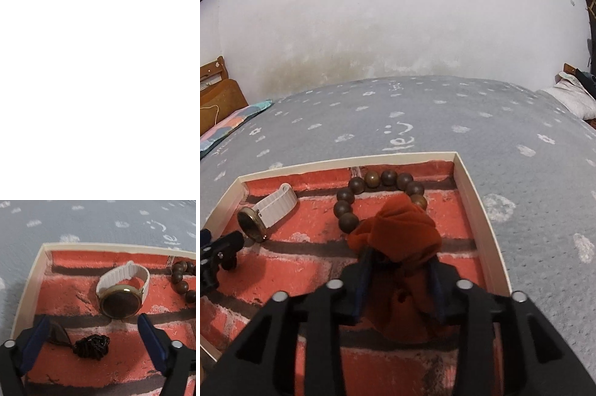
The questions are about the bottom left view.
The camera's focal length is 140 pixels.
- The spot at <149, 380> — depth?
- 12.0 centimetres.
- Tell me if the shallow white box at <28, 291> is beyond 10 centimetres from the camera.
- Yes.
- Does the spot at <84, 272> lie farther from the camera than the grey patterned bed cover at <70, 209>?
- No.
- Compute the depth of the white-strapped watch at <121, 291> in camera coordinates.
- 13.3 centimetres.
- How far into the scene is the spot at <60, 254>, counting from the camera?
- 19.3 centimetres.
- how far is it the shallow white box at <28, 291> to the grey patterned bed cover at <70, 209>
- 32.8 centimetres.
